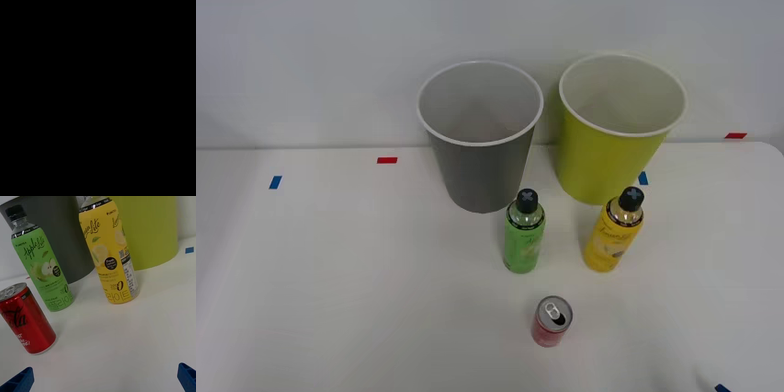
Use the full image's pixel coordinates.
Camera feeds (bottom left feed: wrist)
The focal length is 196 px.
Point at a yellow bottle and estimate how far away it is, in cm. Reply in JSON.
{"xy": [109, 247], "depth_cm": 30.5}
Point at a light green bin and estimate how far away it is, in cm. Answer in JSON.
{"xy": [144, 209], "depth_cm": 38.6}
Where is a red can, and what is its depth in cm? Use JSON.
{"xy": [24, 318], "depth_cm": 27.8}
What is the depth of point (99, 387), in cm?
22.1
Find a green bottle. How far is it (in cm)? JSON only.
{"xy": [41, 267], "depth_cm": 37.1}
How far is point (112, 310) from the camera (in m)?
0.352
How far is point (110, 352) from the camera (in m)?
0.263
